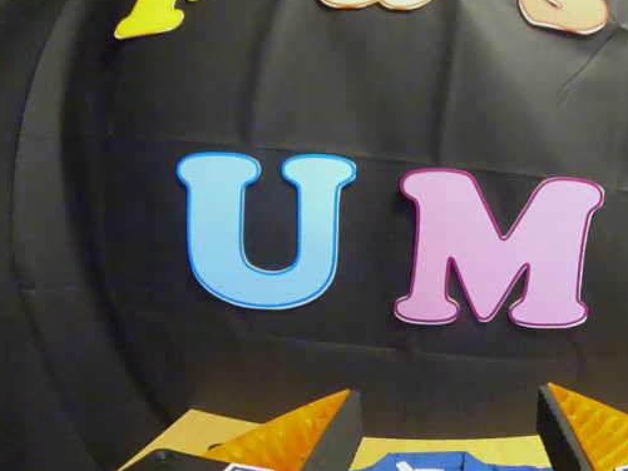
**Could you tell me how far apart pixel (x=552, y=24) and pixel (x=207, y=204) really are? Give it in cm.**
roughly 78.9 cm

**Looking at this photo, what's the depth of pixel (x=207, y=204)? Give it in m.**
Estimated at 0.745 m.

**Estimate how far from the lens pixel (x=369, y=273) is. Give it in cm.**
The depth is 70.3 cm.

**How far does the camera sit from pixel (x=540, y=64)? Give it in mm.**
I'd say 604 mm.

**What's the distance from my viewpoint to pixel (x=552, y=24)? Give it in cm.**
It's 59.0 cm away.

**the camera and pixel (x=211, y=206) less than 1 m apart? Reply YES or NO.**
YES

